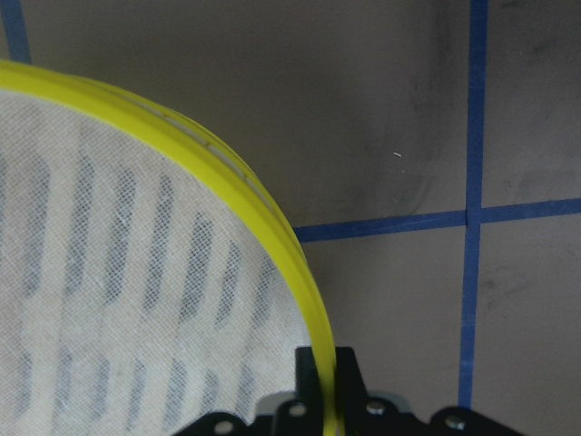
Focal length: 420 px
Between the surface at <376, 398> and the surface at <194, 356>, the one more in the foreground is the surface at <376, 398>.
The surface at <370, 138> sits 240 mm from the camera.
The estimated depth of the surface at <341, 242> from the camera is 253 mm.
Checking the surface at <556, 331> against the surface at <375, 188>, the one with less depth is the surface at <375, 188>.
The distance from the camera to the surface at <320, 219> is 248 mm.
